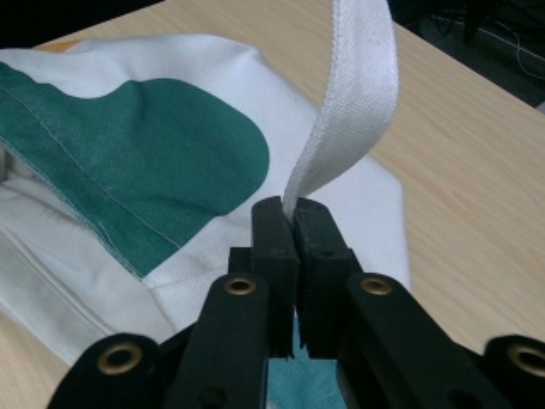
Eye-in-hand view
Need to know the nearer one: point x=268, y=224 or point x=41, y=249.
point x=268, y=224
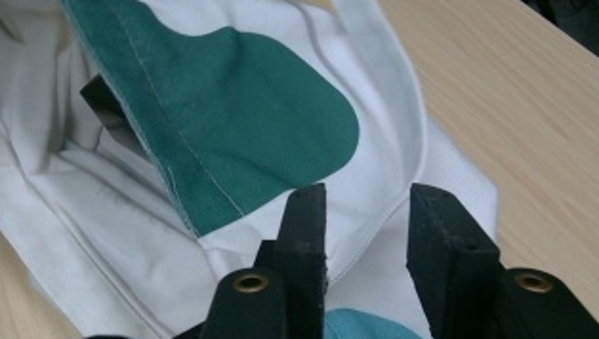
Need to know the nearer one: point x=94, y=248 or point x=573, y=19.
point x=94, y=248
